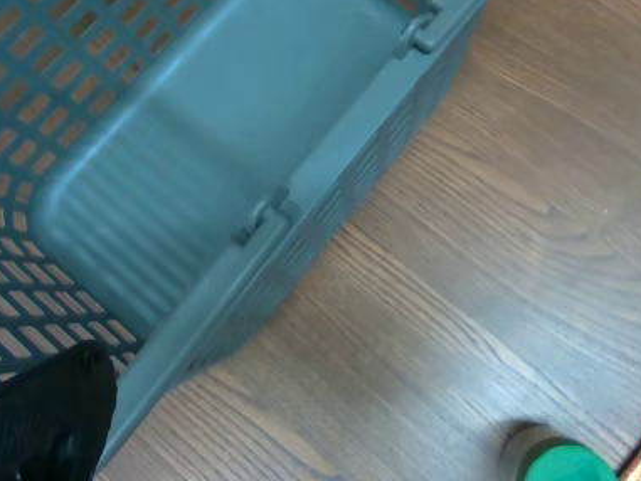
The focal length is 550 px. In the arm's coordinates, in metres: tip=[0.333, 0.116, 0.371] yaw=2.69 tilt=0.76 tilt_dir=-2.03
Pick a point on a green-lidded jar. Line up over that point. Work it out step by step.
Green-lidded jar: pixel (544, 456)
Going straight down, the gripper lands at: (387, 356)
Gap right in the picture ≈ 0.103 m
Gap up in the picture ≈ -0.061 m
Picture right, in the arm's axes = (cos(yaw), sin(yaw)) = (cos(2.69), sin(2.69)) = (-0.900, 0.436)
Picture up, in the arm's axes = (-sin(yaw), cos(yaw)) = (-0.436, -0.900)
Move = gap right · picture right + gap up · picture up = 0.103 · (-0.900, 0.436) + (-0.061) · (-0.436, -0.900) = (-0.066, 0.100) m
Target = tip + move = (0.333, 0.116) + (-0.066, 0.100) = (0.267, 0.216) m
Length of the move = √((-0.066)² + 0.100²) = 0.120 m
Already lined up (within 0.02 m)? 0.120 ≥ 0.02, so no
